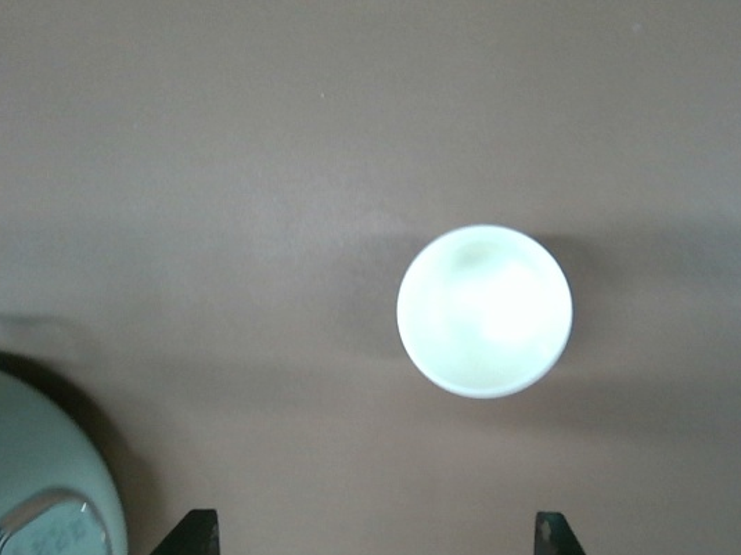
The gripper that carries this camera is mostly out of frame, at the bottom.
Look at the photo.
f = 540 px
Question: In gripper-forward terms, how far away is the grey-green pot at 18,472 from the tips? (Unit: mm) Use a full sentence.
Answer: The remaining forward travel before the fingers are even with the grey-green pot at 18,472 is 136 mm.

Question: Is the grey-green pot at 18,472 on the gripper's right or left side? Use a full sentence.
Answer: To bring the tool in line with the grey-green pot at 18,472, nudge it left.

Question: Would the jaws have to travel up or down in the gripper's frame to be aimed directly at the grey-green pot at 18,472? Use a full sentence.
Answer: In the tool frame, the vertical direction toward the grey-green pot at 18,472 is down.

